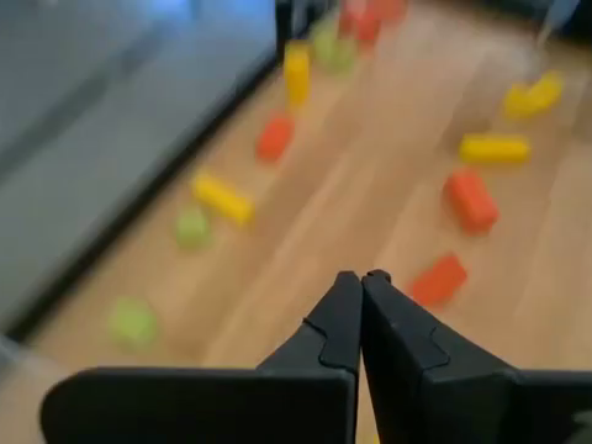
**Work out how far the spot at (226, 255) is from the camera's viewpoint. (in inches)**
around 16.1 in

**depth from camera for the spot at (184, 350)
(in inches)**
around 14.1 in

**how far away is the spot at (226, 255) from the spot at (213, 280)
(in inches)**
around 1.1 in

